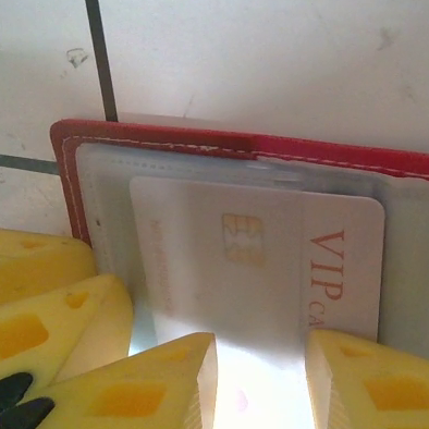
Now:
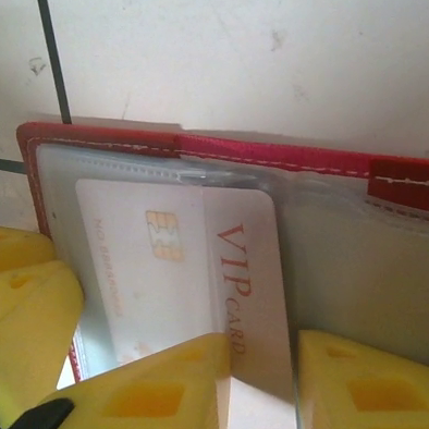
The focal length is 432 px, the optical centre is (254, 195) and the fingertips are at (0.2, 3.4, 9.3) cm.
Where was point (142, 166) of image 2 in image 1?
[215, 168]
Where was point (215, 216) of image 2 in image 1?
[311, 221]
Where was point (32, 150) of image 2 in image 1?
[68, 150]
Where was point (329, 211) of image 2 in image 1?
out of view
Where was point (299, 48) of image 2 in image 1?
[413, 48]
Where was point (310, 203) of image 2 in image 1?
[419, 209]
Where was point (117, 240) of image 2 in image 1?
[178, 242]
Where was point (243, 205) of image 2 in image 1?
[348, 211]
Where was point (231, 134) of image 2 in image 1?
[322, 135]
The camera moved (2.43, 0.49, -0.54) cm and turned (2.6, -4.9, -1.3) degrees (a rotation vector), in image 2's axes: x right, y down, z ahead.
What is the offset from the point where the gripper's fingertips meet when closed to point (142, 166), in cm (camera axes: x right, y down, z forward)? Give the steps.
In image 1: (215, 168)
Lens distortion: small
Without the rotation = (215, 168) rotated by (-2.6, 4.9, 1.3) degrees = (252, 187)
Parallax in x = 252 - 142 = 110 px
Pixels from centre = 252 - 254 = -2 px
Depth = (focal length * move right - pixels from centre * move ahead) / parallax = (432 * 2.43 - (-2) * (-0.54)) / 110 = (1049.76 - 1.08) / 110 = 1048.68 / 110 = 9.5 cm
Right of the camera = (x - centre x) * depth / focal length = (142 - 254) * 9.5 / 432 = -2.5 cm
Down from the camera = (y - centre y) * depth / focal length = (166 - 195) * 9.5 / 432 = -0.6 cm
Offset = (right, down, depth) - fingertips = (-2.5, -0.6, 9.5) - (0.2, 3.4, 9.3) = (-2.7, -4.0, 0.2) cm
Between the fingers? no
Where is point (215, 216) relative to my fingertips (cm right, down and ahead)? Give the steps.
In image 1: (311, 221)
Lens distortion: small
Without the rotation = (311, 221) rotated by (-2.6, 4.9, 1.3) degrees = (349, 243)
Parallax in x = 349 - 215 = 134 px
Pixels from centre = 349 - 254 = 95 px
Depth = (focal length * move right - pixels from centre * move ahead) / parallax = (432 * 2.43 - 95 * (-0.54)) / 134 = (1049.76 - (-51.3)) / 134 = 1101.06 / 134 = 8.2 cm
Right of the camera = (x - centre x) * depth / focal length = (215 - 254) * 8.2 / 432 = -0.7 cm
Down from the camera = (y - centre y) * depth / focal length = (216 - 195) * 8.2 / 432 = 0.4 cm
Offset = (right, down, depth) - fingertips = (-0.7, 0.4, 8.2) - (0.2, 3.4, 9.3) = (-0.9, -3.0, -1.1) cm
Between the fingers? no
